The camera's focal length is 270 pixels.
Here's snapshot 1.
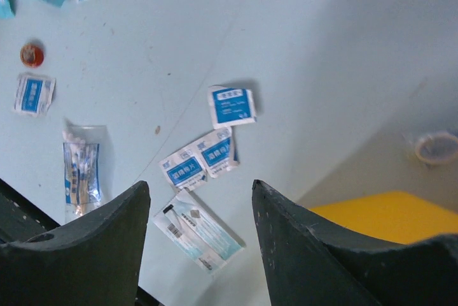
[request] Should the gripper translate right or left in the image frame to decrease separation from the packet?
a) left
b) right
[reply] a)
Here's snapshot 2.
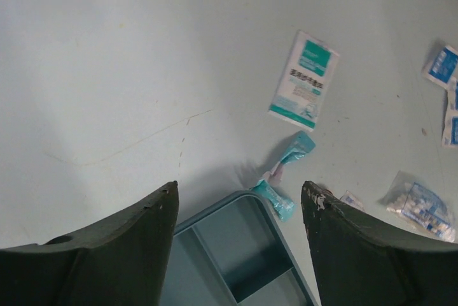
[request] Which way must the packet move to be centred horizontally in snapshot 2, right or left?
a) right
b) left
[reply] b)
